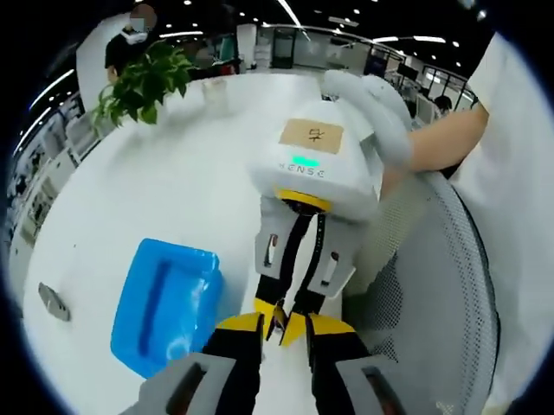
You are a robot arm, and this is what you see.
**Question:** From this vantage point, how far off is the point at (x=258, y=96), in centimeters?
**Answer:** It's 65.5 centimeters away.

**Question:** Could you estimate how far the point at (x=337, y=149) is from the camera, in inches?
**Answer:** It's 2.5 inches away.

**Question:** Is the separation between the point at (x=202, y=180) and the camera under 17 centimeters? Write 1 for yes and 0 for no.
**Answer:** 0

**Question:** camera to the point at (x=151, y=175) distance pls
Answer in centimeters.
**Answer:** The depth is 33.2 centimeters.

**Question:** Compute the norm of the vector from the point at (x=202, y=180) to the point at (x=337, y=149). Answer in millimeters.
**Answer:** My estimate is 329 millimeters.

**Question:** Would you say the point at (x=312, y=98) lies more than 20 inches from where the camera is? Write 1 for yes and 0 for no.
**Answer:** 1

